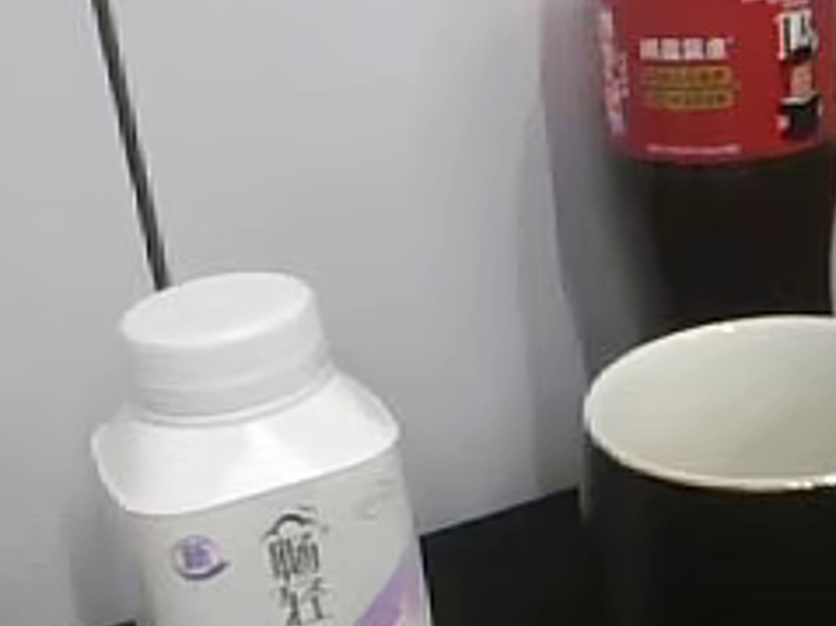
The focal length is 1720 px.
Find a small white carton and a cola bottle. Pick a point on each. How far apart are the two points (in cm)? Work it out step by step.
Small white carton: at (274, 564), depth: about 33.1 cm
Cola bottle: at (711, 19), depth: about 41.0 cm
Offset across the image: about 15.4 cm
Depth offset = 41.0 - 33.1 = 7.9 cm
Straight-line distance = sqrt(offset across the image^2 + depth offset^2) = sqrt(15.4^2 + 7.9^2) = 17.3 cm
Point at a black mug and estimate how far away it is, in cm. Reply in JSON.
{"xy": [767, 564], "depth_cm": 32.7}
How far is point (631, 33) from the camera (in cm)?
42.1
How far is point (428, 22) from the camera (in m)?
0.455
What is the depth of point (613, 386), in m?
0.371
